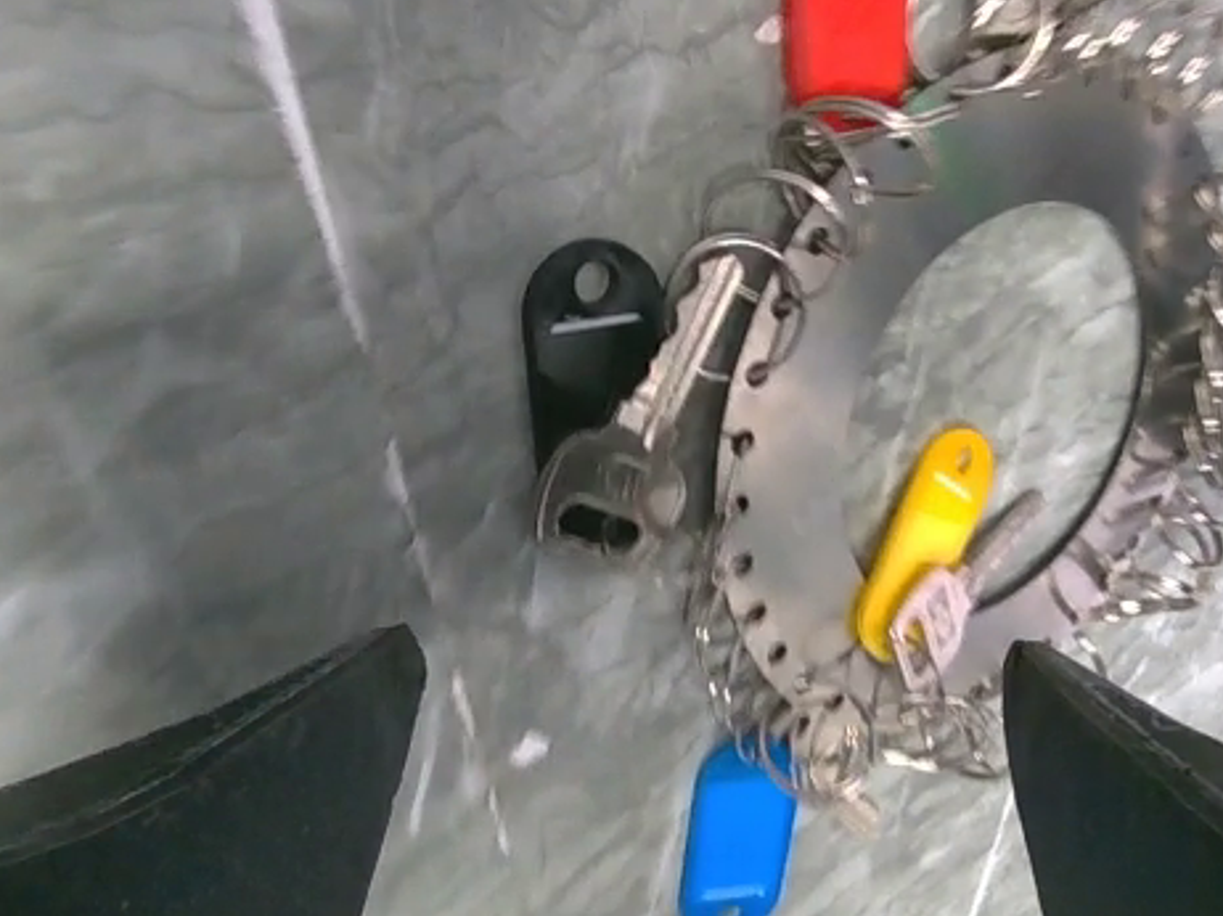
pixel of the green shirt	Green shirt not found
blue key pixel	(737, 837)
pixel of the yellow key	(922, 528)
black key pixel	(586, 353)
